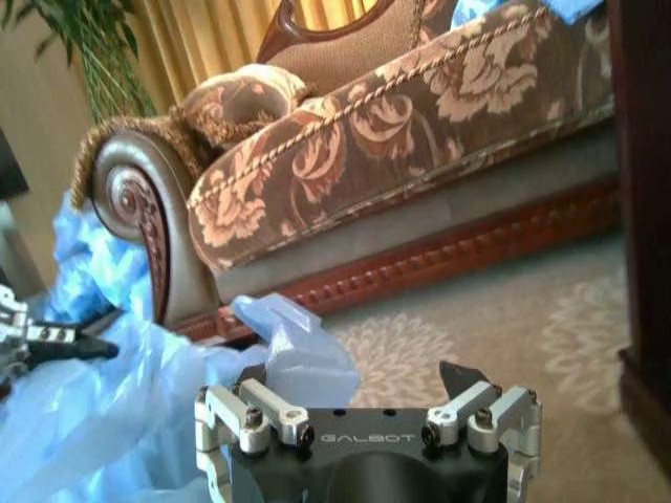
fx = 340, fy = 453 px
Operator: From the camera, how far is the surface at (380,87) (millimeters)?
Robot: 723
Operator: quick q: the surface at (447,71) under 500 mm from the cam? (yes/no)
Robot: No.
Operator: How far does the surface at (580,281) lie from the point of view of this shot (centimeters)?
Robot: 75.7
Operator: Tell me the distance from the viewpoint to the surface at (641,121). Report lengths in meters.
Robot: 0.377
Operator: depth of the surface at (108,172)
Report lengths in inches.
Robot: 36.7
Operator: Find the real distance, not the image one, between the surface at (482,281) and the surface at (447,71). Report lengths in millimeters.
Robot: 430
